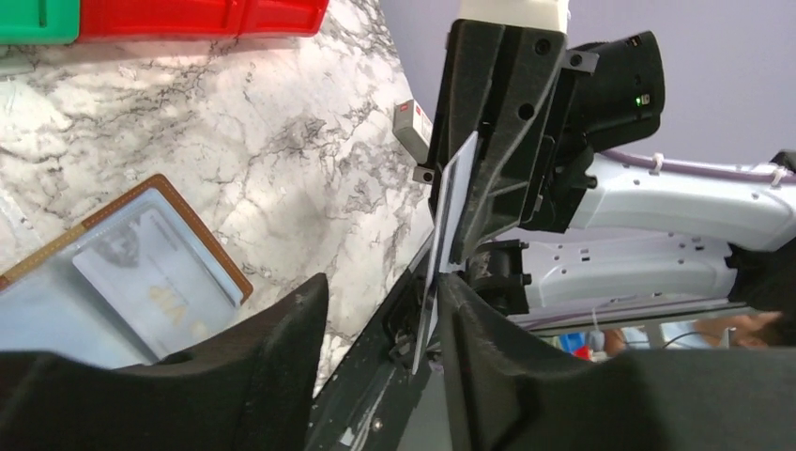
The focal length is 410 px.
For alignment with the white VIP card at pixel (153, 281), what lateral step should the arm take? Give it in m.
left by 0.135 meters
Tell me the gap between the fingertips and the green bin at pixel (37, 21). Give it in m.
0.204 meters
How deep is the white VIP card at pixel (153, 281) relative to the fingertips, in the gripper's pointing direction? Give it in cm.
4.6 centimeters
